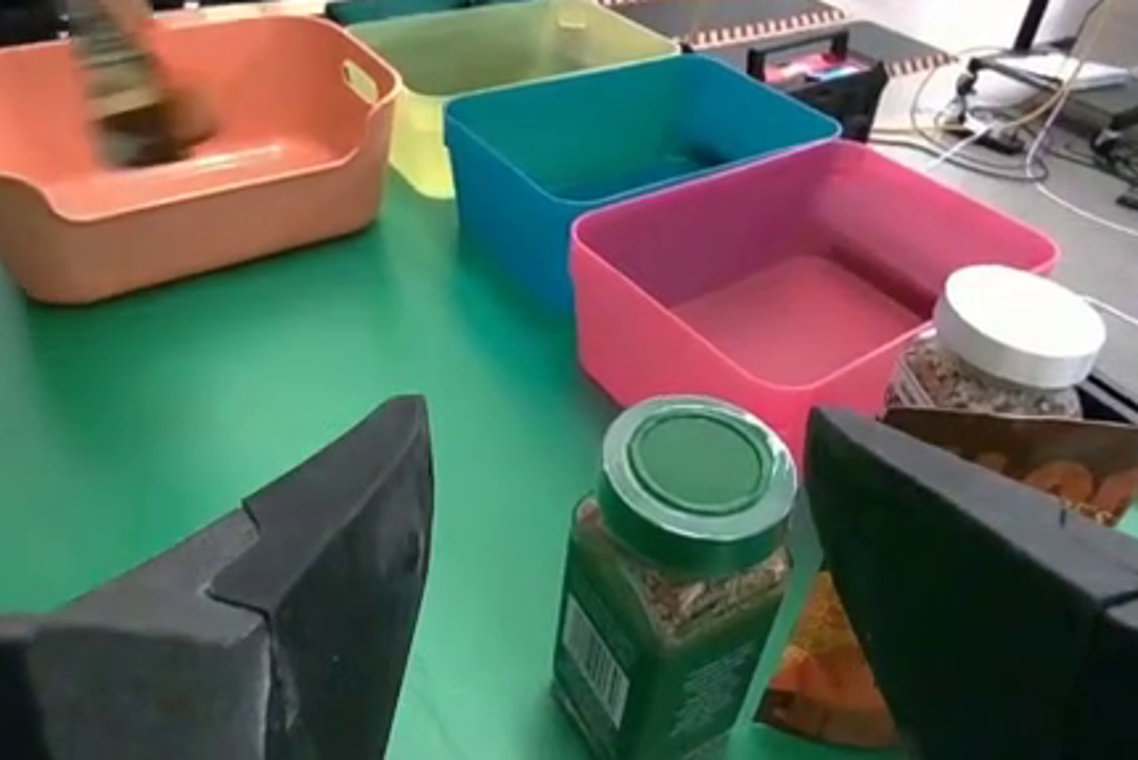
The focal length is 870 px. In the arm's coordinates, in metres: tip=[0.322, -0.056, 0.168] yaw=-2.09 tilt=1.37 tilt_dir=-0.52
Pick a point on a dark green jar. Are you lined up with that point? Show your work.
Dark green jar: pixel (681, 562)
Going straight down, the gripper lands: below the image
Offset right in the image ≈ 0.020 m
Offset up in the image ≈ 0.043 m
Image right, in the arm's axes = (cos(yaw), sin(yaw)) = (cos(-2.09), sin(-2.09)) = (-0.496, -0.868)
Image up, in the arm's axes = (-sin(yaw), cos(yaw)) = (0.868, -0.496)
Move = offset right × image right + offset up × image up = 0.020 × (-0.496, -0.868) + 0.043 × (0.868, -0.496) = (0.027, -0.039) m
Goal = tip + move = (0.322, -0.056) + (0.027, -0.039) = (0.349, -0.095) m
Length of the move = √(0.027² + (-0.039)²) = 0.047 m
Lined up (within 0.02 m)? 0.047 ≥ 0.02, so no
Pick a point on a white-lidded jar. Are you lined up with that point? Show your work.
White-lidded jar: pixel (1004, 345)
Going straight down, the gripper lands: below the image
Offset right in the image ≈ 0.119 m
Offset up in the image ≈ 0.115 m
Image right, in the arm's axes = (cos(yaw), sin(yaw)) = (cos(-2.09), sin(-2.09)) = (-0.496, -0.868)
Image up, in the arm's axes = (-sin(yaw), cos(yaw)) = (0.868, -0.496)
Move = offset right × image right + offset up × image up = 0.119 × (-0.496, -0.868) + 0.115 × (0.868, -0.496) = (0.041, -0.160) m
Goal = tip + move = (0.322, -0.056) + (0.041, -0.160) = (0.363, -0.216) m
Length of the move = √(0.041² + (-0.160)²) = 0.165 m
Lined up (within 0.02 m)? 0.165 ≥ 0.02, so no
